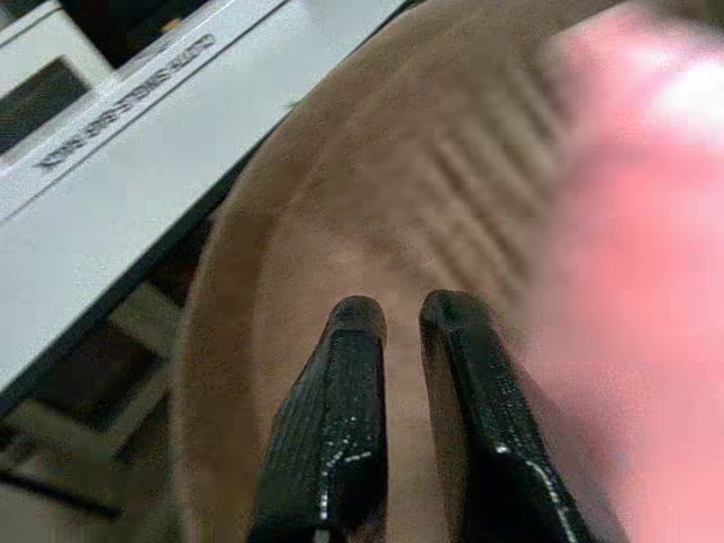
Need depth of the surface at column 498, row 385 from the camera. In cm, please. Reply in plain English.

The z-distance from the camera to the surface at column 498, row 385 is 6.4 cm.

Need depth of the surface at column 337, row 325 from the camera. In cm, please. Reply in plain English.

The z-distance from the camera to the surface at column 337, row 325 is 8.6 cm.

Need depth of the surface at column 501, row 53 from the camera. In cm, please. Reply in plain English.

The z-distance from the camera to the surface at column 501, row 53 is 45.4 cm.

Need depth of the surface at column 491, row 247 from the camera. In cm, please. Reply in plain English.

The z-distance from the camera to the surface at column 491, row 247 is 46.6 cm.

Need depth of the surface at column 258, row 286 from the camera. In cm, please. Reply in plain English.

The z-distance from the camera to the surface at column 258, row 286 is 40.0 cm.

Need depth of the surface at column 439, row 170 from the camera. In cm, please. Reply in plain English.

The z-distance from the camera to the surface at column 439, row 170 is 44.5 cm.

